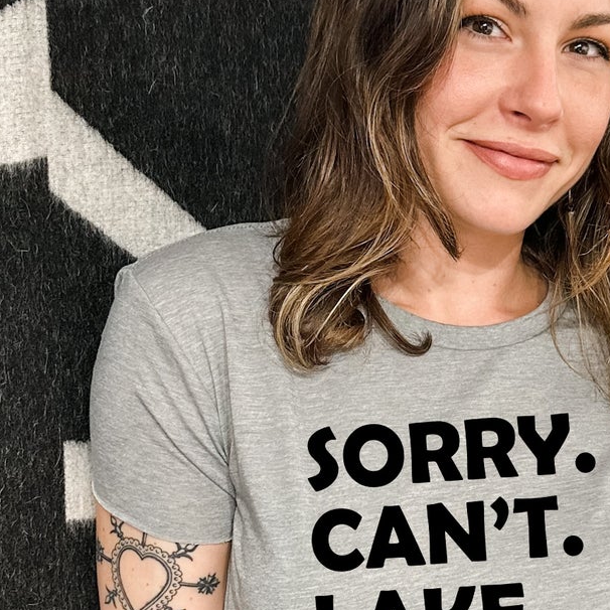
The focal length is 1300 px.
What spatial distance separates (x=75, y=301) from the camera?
34.2 inches

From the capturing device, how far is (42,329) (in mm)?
849

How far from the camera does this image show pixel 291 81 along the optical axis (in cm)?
99

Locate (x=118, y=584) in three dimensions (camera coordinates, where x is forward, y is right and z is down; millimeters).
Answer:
(825, -117, 175)

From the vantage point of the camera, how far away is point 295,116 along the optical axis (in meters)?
0.94

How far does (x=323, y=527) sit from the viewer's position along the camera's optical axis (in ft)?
2.70

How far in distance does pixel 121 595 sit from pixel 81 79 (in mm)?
327

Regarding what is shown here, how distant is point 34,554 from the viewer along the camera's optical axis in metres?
0.84

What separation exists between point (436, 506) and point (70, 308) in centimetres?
27

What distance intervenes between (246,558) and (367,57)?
33 centimetres

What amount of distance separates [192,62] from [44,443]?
0.28 m

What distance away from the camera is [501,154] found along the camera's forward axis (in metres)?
0.86

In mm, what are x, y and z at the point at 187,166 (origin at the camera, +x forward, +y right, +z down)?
(931, -80, -95)

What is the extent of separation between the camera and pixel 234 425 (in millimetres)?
827

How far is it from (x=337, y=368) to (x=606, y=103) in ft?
0.88

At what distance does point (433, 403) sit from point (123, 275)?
22 cm

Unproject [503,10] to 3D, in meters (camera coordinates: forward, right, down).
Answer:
(0.86, 0.13, -0.19)

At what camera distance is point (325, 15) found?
2.95 ft
